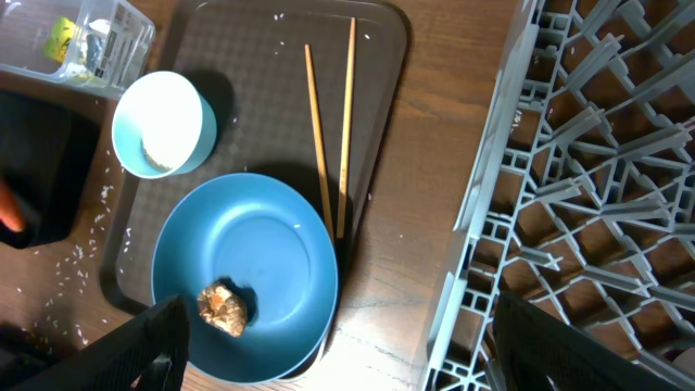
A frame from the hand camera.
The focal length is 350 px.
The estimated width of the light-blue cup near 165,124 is 12.2 cm.
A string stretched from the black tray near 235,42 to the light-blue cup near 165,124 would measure 12.8 cm.
